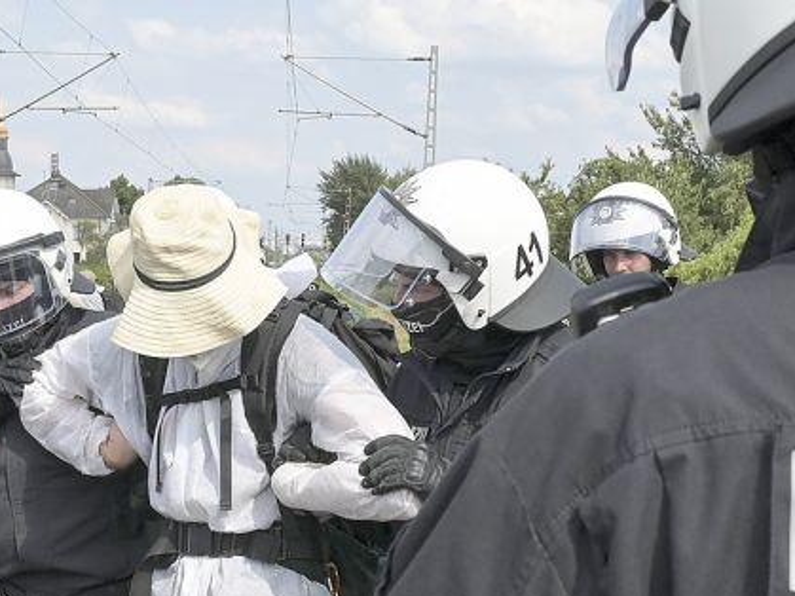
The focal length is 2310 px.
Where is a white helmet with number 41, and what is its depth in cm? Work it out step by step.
Location: (446, 243)
Endpoints: (323, 266), (549, 226)
Span in pixels = √((549 - 323)² + (266 - 226)²) = 230 px
True span ≈ 44.6 cm
Depth = focal length × true span / span in pixels = 2310 × 44.6 / 230 = 447.9 cm
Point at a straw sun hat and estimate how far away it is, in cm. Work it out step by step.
Location: (192, 274)
Endpoints: (184, 355), (202, 186)
Span in pixels = √((202 - 184)² + (355 - 186)²) = 170 px
True span ≈ 29.9 cm
Depth = focal length × true span / span in pixels = 2310 × 29.9 / 170 = 406.3 cm
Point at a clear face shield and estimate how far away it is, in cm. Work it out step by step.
Location: (399, 266)
Endpoints: (344, 240), (475, 291)
Span in pixels = √((475 - 344)² + (291 - 240)²) = 141 px
True span ≈ 27.4 cm
Depth = focal length × true span / span in pixels = 2310 × 27.4 / 141 = 448.9 cm
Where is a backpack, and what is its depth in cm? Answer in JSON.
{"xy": [264, 414], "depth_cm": 404.6}
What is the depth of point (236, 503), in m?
4.06
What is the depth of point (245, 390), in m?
4.05
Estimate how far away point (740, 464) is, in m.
2.50
